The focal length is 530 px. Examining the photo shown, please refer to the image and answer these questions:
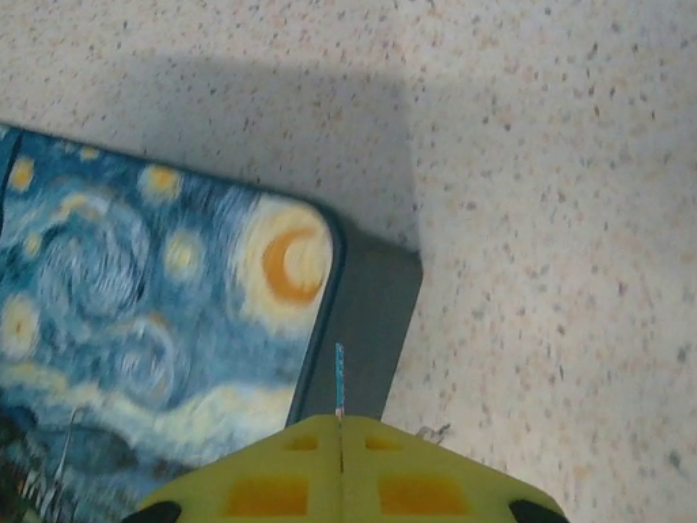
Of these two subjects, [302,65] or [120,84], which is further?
[120,84]

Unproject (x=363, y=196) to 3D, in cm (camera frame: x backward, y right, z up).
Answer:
(-21.3, 0.6, 2.6)

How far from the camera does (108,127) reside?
11.01 inches

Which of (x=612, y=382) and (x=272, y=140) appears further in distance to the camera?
(x=272, y=140)

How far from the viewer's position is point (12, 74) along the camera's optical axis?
321mm

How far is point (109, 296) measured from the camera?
6.48 inches

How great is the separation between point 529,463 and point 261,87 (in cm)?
18.7

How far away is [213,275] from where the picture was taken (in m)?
0.147

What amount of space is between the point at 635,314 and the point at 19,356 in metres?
0.205

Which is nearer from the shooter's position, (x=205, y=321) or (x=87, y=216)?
(x=205, y=321)

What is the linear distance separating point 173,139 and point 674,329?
0.736 feet

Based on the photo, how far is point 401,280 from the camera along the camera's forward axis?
0.587 feet

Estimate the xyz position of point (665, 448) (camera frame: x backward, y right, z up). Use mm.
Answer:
(-164, 96, -57)

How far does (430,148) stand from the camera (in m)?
0.204

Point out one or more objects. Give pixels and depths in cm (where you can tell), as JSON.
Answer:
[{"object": "box", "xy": [129, 322], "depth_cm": 16.0}, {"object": "key", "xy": [338, 376]}]

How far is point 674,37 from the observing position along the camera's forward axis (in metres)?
0.172

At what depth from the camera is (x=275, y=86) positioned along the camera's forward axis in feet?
0.775

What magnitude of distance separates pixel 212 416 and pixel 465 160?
0.410 ft
